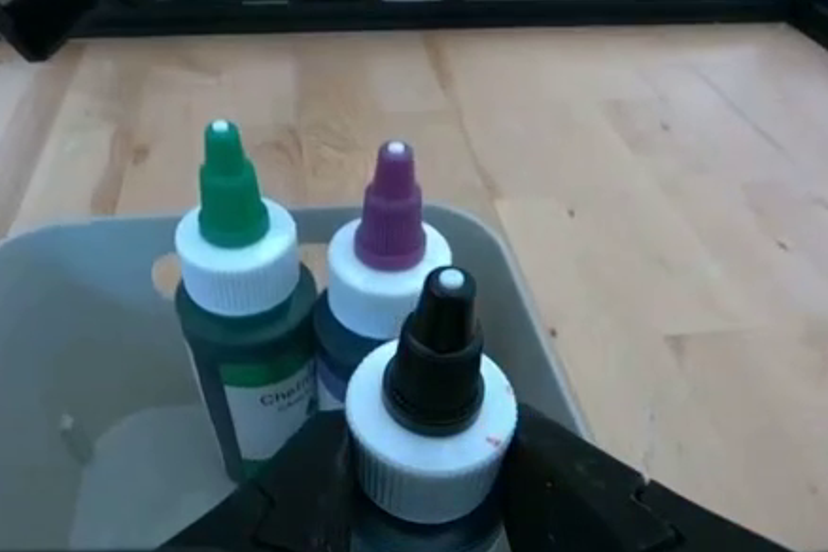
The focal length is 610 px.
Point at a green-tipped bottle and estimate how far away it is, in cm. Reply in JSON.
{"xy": [246, 290], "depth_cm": 13.4}
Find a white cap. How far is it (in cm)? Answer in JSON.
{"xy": [428, 473], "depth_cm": 8.6}
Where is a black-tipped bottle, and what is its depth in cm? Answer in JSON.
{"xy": [431, 407], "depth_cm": 8.6}
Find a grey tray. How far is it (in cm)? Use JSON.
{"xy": [95, 471], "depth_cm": 20.2}
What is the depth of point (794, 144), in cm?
35.8
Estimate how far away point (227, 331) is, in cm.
14.0
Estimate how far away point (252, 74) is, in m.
0.397
